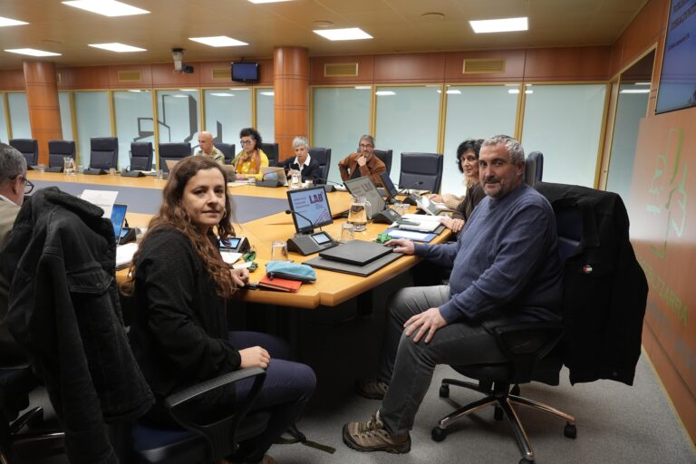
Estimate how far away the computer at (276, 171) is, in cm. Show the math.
Endpoints: (262, 176), (286, 176)
Actual size ≈ 30.5 cm
Size in pixels = 286 - 262 = 24 px
Focal length ≈ 460 px
Depth = focal length × actual size / size in pixels = 460 × 30.5 / 24 = 584.6 cm
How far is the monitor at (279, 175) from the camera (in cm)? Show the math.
Endpoints: (262, 176), (286, 176)
Actual size ≈ 29.8 cm
Size in pixels = 286 - 262 = 24 px
Depth = focal length × actual size / size in pixels = 460 × 29.8 / 24 = 571.2 cm
